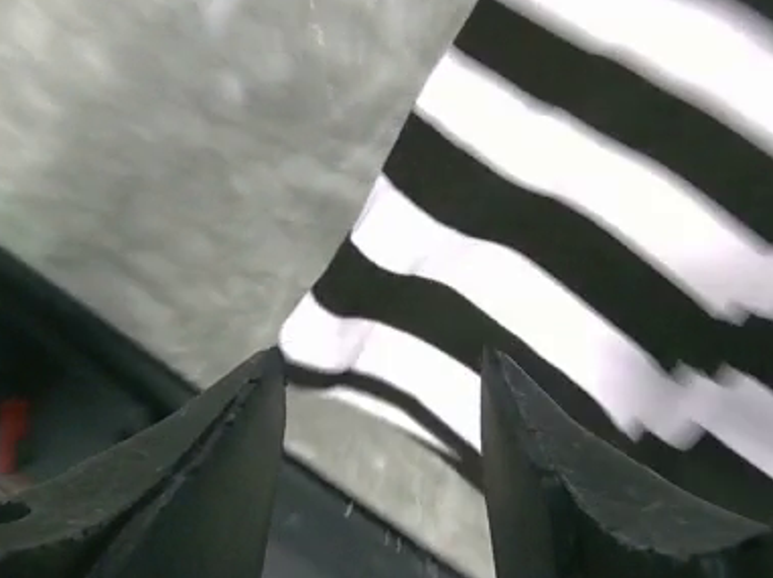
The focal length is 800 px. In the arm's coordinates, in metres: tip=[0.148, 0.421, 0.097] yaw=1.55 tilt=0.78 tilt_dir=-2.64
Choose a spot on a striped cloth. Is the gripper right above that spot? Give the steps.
Striped cloth: at (713, 167)
Where the gripper would land: (525, 281)
Error right in the image ≈ 0.046 m
Error up in the image ≈ 0.033 m
Image right, in the arm's axes = (cos(yaw), sin(yaw)) = (cos(1.55), sin(1.55)) = (0.021, 1.000)
Image up, in the arm's axes = (-sin(yaw), cos(yaw)) = (-1.000, 0.021)
Move = error right × image right + error up × image up = 0.046 × (0.021, 1.000) + 0.033 × (-1.000, 0.021) = (-0.032, 0.047) m
New position = tip + move = (0.148, 0.421) + (-0.032, 0.047) = (0.116, 0.468) m
Distance to move = √((-0.032)² + 0.047²) = 0.057 m
Lined up (within 0.02 m)? 0.057 ≥ 0.02, so no
